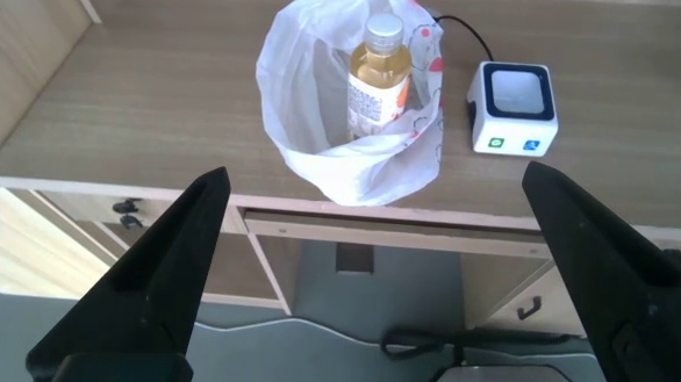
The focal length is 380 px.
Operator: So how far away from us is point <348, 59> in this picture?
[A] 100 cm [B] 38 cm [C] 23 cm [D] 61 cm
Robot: [D] 61 cm
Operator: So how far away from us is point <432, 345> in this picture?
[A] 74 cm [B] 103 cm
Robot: [B] 103 cm
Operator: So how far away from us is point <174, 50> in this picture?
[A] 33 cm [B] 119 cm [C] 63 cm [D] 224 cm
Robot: [C] 63 cm
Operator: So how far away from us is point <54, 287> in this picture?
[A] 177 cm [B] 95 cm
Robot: [B] 95 cm
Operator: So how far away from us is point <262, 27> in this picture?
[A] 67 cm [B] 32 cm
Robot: [A] 67 cm
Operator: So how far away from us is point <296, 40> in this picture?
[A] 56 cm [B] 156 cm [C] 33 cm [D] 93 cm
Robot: [A] 56 cm
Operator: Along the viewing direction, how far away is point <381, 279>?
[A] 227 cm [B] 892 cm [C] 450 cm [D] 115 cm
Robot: [D] 115 cm
